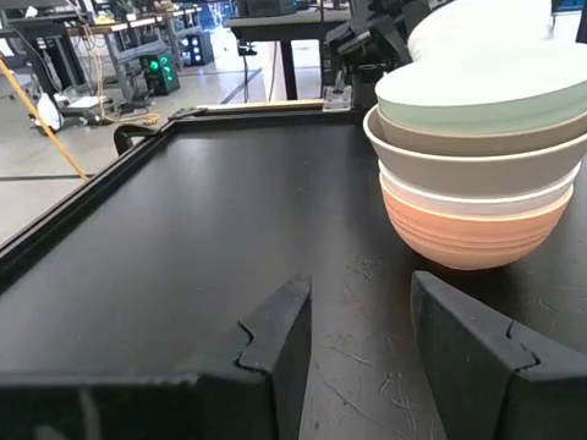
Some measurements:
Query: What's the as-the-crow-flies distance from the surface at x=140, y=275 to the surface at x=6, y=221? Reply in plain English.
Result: It comes to 2.735 m.
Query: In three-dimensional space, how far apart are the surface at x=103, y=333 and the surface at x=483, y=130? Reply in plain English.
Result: Best guess: 0.320 m.
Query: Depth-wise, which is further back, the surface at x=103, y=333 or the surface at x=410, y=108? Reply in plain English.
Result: The surface at x=103, y=333, it's more distant.
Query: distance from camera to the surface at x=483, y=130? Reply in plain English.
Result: Approximately 0.228 m.
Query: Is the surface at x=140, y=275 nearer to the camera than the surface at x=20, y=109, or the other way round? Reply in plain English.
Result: Closer: the surface at x=140, y=275
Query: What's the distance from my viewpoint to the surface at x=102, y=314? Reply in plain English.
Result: Estimated at 0.349 m.
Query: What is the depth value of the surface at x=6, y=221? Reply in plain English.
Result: Depth: 2.591 m.
